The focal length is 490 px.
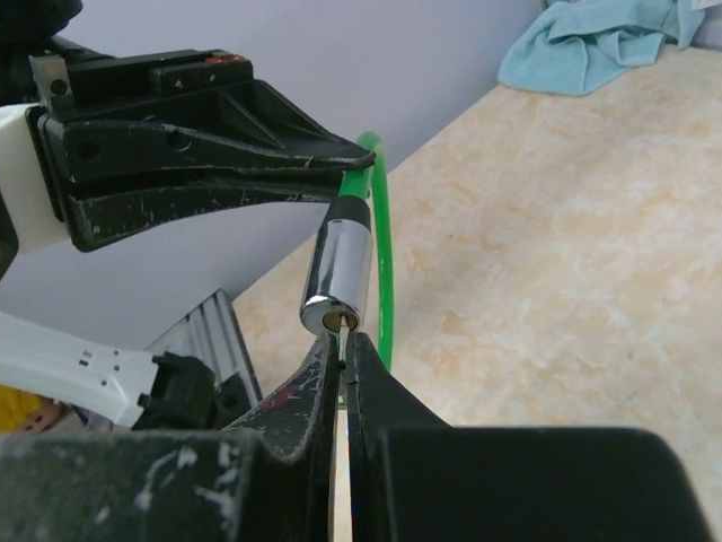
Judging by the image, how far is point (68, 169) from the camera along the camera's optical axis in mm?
182

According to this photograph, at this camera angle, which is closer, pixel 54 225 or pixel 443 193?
pixel 54 225

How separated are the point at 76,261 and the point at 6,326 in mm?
299

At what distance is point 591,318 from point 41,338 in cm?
51.6

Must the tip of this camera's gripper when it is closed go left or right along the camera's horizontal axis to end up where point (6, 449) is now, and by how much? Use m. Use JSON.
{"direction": "left", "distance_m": 0.020}

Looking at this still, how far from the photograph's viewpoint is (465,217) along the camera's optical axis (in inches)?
24.88

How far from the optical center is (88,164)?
18.4 centimetres

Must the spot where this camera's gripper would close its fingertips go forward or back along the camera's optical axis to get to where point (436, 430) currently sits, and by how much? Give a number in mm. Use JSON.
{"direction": "back", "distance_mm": 115}

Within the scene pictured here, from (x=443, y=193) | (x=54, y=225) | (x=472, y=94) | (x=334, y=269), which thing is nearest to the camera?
(x=334, y=269)

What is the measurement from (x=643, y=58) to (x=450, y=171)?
0.932 ft

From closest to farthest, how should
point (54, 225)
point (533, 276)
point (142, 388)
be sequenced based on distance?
1. point (54, 225)
2. point (142, 388)
3. point (533, 276)

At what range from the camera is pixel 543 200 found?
22.84 inches

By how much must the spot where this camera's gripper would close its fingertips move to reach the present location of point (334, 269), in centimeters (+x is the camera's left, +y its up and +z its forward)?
(0.4, 2.2, 1.0)

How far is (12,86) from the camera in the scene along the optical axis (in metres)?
0.226

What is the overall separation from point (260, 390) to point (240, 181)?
1.542 ft

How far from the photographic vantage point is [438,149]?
75.8 cm

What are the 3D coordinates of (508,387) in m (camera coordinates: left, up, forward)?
(-0.139, -0.110, 0.459)

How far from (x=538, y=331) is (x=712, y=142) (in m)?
0.276

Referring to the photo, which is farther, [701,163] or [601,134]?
[601,134]

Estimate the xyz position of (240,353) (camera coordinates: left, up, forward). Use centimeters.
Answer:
(17.1, -11.8, 69.4)

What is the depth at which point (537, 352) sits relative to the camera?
46.5 centimetres

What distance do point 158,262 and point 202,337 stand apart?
0.136m

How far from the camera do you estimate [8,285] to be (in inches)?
27.14

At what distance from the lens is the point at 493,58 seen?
0.815 m

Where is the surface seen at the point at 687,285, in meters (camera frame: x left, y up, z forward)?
(-0.291, -0.012, 0.430)

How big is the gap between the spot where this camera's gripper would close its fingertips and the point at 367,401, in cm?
5.9

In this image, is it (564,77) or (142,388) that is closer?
(142,388)
